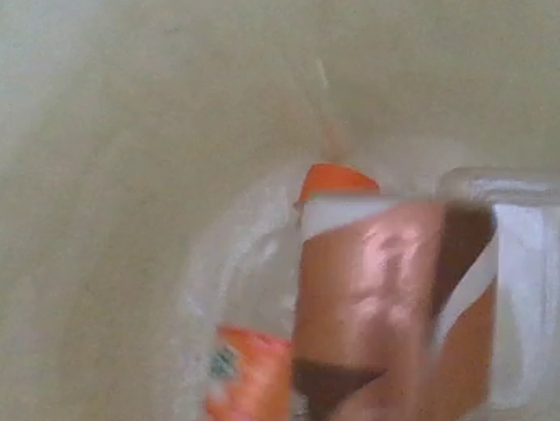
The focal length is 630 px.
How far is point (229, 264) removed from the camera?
0.265 metres

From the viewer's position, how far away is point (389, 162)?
0.250 metres

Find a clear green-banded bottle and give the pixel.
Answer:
(530,334)

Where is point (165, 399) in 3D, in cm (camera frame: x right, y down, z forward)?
(-4.6, 7.7, 25.4)

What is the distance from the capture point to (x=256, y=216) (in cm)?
26.0

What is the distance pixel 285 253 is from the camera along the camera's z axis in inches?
10.21

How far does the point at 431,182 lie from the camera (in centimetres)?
24.7

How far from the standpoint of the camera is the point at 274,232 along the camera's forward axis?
0.262 meters

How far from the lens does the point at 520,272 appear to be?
0.737 feet

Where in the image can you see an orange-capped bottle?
[251, 392]

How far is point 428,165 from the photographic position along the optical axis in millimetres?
244

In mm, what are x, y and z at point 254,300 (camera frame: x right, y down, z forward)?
(-10, 37, 260)
